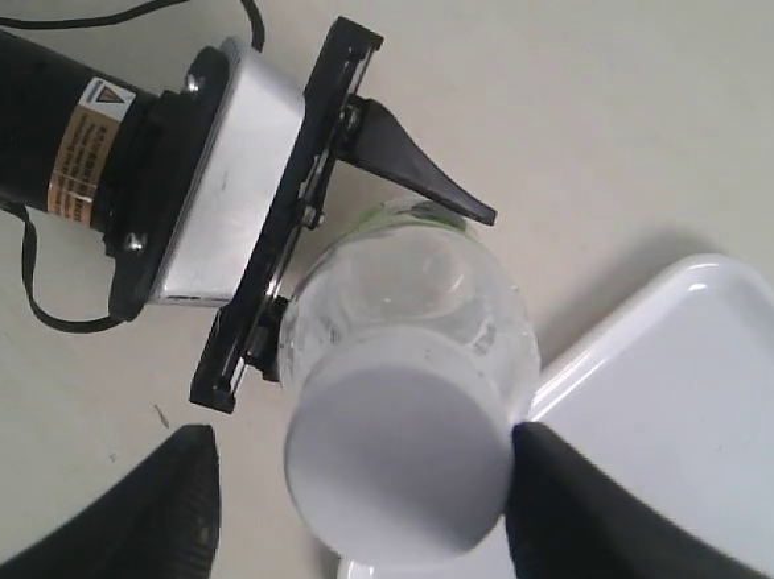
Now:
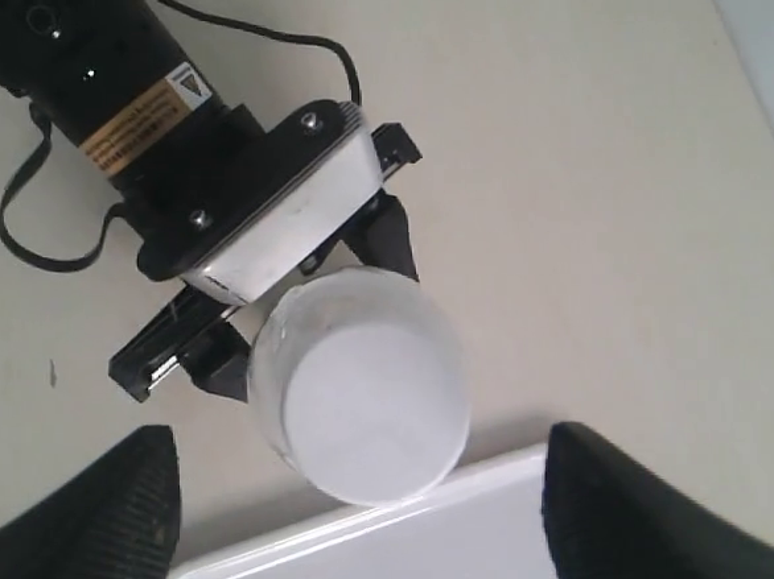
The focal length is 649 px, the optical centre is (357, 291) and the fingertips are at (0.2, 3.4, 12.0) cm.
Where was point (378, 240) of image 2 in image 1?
[373, 155]
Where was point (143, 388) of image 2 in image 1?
[227, 399]
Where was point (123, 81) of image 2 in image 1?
[44, 128]
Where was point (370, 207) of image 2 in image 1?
[349, 123]
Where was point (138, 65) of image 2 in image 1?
[48, 105]
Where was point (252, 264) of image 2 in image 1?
[209, 263]
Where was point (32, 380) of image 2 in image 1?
[147, 430]
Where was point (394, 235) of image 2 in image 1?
[386, 141]
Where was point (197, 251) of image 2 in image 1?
[148, 275]
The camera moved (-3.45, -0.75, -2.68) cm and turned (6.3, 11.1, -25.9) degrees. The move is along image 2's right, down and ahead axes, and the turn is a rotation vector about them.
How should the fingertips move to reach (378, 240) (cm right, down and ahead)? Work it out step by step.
Same point in image 1: (373, 155)
Lens distortion: small
Without the rotation = (373, 155) rotated by (-6.3, -11.1, 25.9) degrees = (293, 218)
Disparity in x = 293 − 378 = -85 px
Pixels from centre = 293 − 357 = -64 px
Depth = (focal length × move right − pixels from centre × move ahead) / disparity = (649 × (-3.45) − (-64) × (-2.68)) / (-85) = (-2239.05 − 171.52) / (-85) = -2410.57 / (-85) = 28.4 cm
Right of the camera = (x − centre x) × depth / focal length = (378 − 357) × 28.4 / 649 = 0.9 cm
Down from the camera = (y − centre y) × depth / focal length = (240 − 291) × 28.4 / 649 = -2.2 cm
Offset = (right, down, depth) − fingertips = (0.9, -2.2, 28.4) − (0.2, 3.4, 12.0) = (0.7, -5.6, 16.4) cm
Between the fingers? no
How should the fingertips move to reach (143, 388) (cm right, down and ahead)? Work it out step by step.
Same point in image 1: (227, 399)
Lens distortion: small
Without the rotation = (227, 399) rotated by (-6.3, -11.1, 25.9) degrees = (34, 377)
Disparity in x = 34 − 143 = -109 px
Pixels from centre = 34 − 357 = -323 px
Depth = (focal length × move right − pixels from centre × move ahead) / disparity = (649 × (-3.45) − (-323) × (-2.68)) / (-109) = (-2239.05 − 865.64) / (-109) = -3104.69 / (-109) = 28.5 cm
Right of the camera = (x − centre x) × depth / focal length = (143 − 357) × 28.5 / 649 = -9.4 cm
Down from the camera = (y − centre y) × depth / focal length = (388 − 291) × 28.5 / 649 = 4.3 cm
Offset = (right, down, depth) − fingertips = (-9.4, 4.3, 28.5) − (0.2, 3.4, 12.0) = (-9.6, 0.9, 16.5) cm
Between the fingers? no
